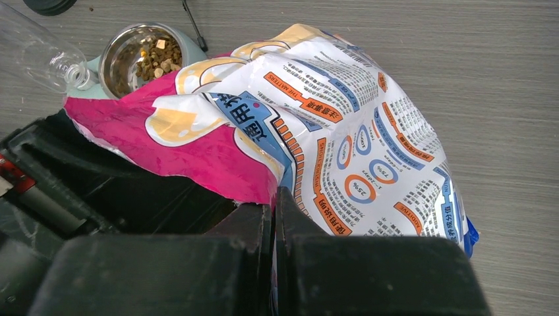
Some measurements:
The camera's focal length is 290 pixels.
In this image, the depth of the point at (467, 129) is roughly 39.9 centimeters.
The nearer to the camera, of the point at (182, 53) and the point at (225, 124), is the point at (225, 124).
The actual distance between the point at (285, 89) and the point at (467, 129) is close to 34.3 centimeters.
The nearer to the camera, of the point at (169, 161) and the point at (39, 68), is the point at (169, 161).
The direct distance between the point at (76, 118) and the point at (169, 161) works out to 5.5 centimeters.
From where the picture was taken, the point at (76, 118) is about 14.0 centimeters away.
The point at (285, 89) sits 17.6 centimeters from the camera.
